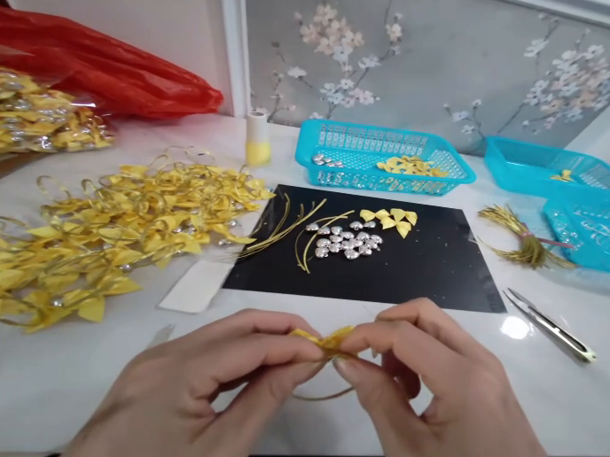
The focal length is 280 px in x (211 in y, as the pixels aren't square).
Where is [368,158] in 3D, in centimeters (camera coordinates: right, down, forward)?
(11.9, -17.8, 50.8)

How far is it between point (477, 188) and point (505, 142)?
0.628 ft

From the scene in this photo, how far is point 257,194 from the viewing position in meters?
0.398

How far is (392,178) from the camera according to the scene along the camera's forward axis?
45.2cm

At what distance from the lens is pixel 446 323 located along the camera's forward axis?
155mm

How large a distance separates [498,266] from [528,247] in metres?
0.069

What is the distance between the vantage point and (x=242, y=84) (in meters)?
0.530

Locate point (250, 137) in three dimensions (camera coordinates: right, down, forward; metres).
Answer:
(-0.076, -0.173, 0.405)

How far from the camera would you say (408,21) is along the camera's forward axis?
37.8 centimetres

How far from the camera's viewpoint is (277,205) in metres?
0.392

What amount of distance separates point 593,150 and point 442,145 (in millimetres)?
411

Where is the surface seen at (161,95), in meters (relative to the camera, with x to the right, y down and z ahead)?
(-0.215, -0.270, 0.447)

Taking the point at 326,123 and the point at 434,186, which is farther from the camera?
the point at 326,123

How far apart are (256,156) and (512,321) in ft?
1.398

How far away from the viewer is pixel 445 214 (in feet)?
1.331

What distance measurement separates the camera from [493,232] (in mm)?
377

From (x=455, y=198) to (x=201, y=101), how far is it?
491mm

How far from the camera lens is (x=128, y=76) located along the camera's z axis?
1.409 feet

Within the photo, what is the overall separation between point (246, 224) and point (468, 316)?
0.283 metres
